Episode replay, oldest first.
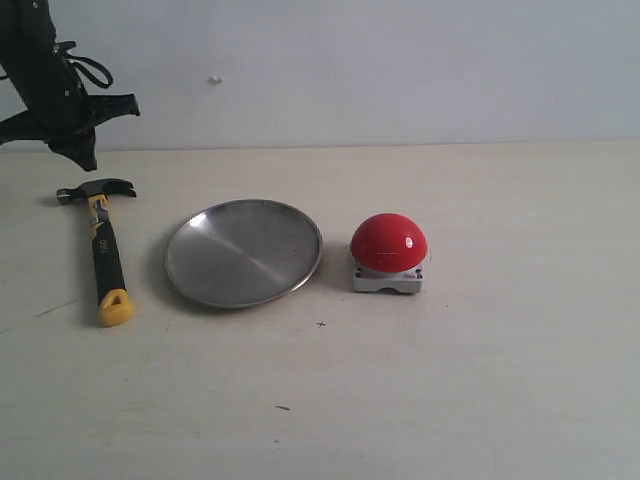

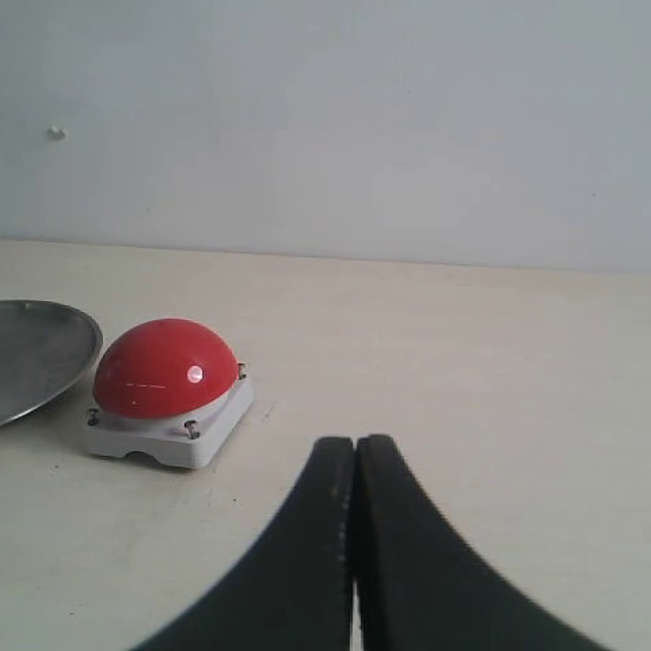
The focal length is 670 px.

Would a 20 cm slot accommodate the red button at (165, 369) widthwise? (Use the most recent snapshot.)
yes
